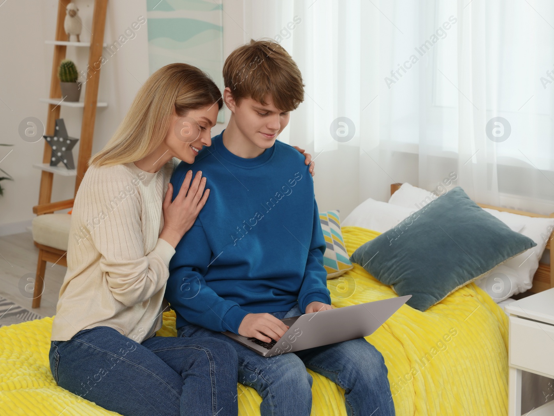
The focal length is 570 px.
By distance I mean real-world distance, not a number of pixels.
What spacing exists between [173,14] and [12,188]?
1.90 meters

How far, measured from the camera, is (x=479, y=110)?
6.38 feet

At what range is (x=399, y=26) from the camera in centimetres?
216

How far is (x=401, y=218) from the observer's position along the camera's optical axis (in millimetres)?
2023

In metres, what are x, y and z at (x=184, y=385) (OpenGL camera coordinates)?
(-0.18, -0.35, -1.11)

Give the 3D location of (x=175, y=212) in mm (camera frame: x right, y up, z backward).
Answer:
(-242, -10, -1360)

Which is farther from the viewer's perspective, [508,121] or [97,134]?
[97,134]

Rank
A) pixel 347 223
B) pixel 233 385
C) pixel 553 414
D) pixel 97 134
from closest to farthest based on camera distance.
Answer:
1. pixel 233 385
2. pixel 553 414
3. pixel 347 223
4. pixel 97 134

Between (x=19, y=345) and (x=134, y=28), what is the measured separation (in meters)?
2.49

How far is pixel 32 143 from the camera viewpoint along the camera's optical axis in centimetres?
421

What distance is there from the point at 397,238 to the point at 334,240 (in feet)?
0.75

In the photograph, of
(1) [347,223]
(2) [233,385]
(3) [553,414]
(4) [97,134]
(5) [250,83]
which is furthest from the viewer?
(4) [97,134]

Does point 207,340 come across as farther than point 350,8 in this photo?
No

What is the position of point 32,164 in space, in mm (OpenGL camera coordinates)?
(-1771, 313, -4105)

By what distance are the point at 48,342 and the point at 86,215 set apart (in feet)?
1.45

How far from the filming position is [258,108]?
1.36 metres

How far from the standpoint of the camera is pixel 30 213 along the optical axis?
14.1ft

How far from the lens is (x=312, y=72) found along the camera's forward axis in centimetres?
254

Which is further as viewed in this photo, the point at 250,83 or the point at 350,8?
the point at 350,8

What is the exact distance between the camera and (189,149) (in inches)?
52.5

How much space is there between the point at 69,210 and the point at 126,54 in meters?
1.08

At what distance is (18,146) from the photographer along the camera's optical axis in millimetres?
4114

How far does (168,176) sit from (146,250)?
230 millimetres
